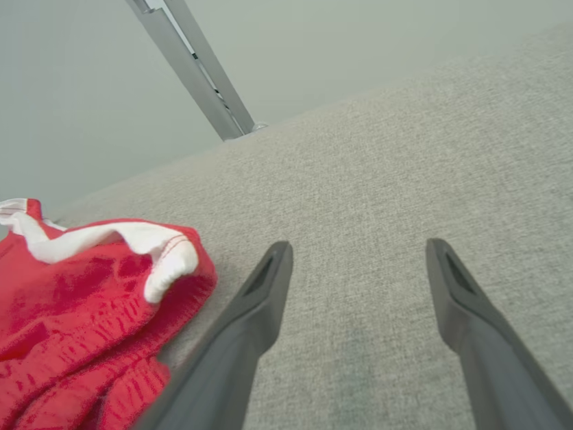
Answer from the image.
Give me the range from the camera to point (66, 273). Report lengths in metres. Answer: Estimated at 0.174 metres.
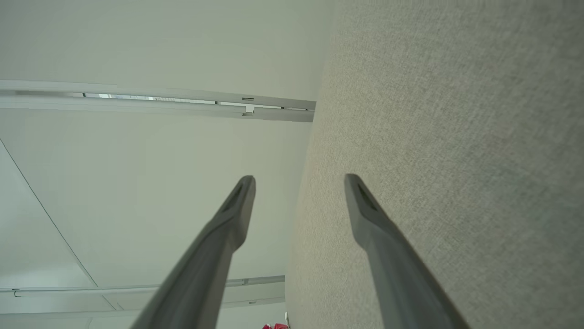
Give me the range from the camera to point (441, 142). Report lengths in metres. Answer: Estimated at 0.134 metres.
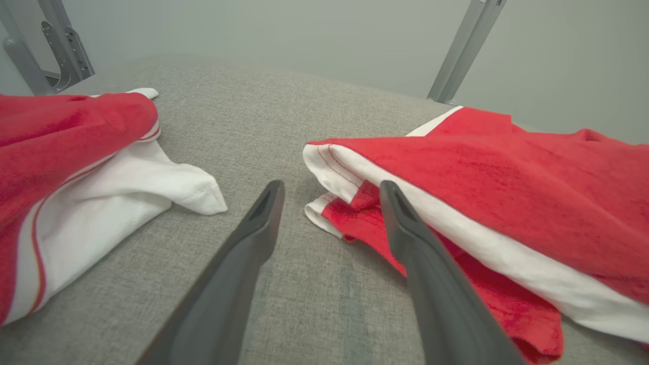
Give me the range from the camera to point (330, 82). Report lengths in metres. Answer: Estimated at 0.316 metres.
